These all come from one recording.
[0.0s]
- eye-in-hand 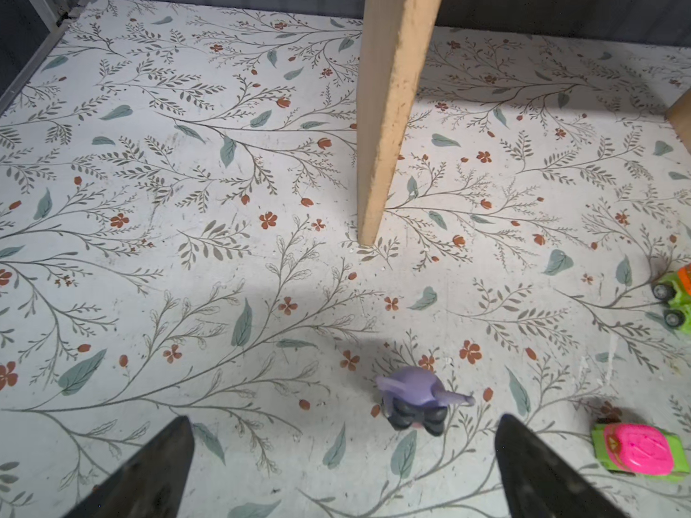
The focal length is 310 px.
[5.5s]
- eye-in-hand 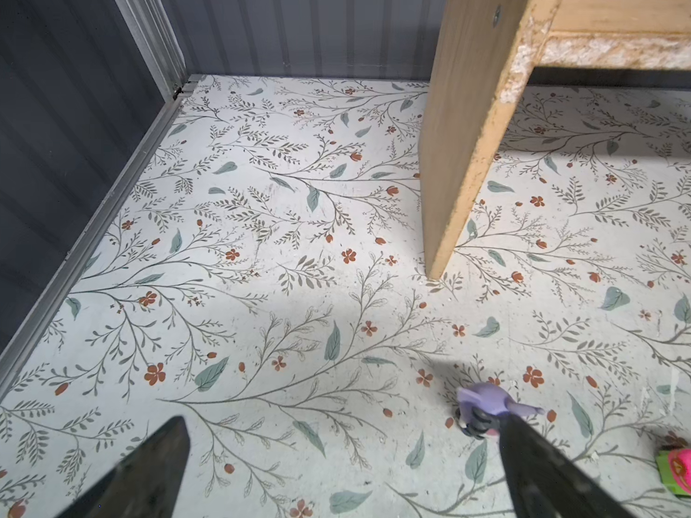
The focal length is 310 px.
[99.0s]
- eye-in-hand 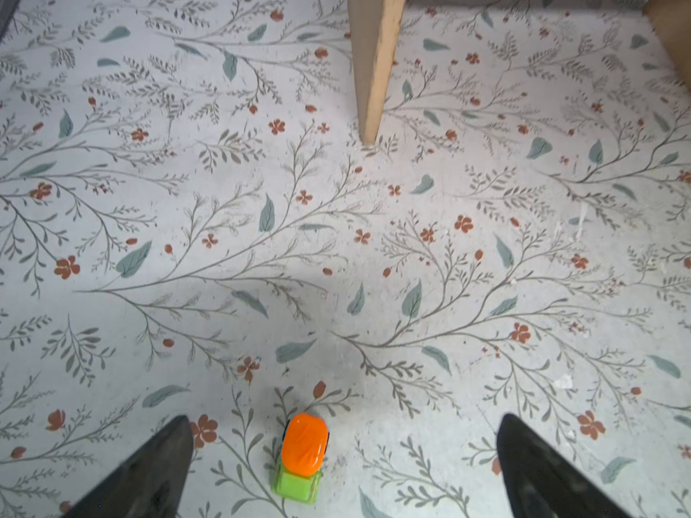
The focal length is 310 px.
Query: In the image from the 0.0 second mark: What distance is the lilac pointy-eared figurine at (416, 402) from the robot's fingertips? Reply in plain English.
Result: The separation between the fingertips and the lilac pointy-eared figurine at (416, 402) measures 94 millimetres.
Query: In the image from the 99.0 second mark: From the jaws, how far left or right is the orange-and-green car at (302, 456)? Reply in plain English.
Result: Laterally, the orange-and-green car at (302, 456) lies away from the gripper tips by 23 millimetres left.
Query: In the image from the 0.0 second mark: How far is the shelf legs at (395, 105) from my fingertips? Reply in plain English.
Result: From the fingertips, the distance to the shelf legs at (395, 105) comes to 141 millimetres.
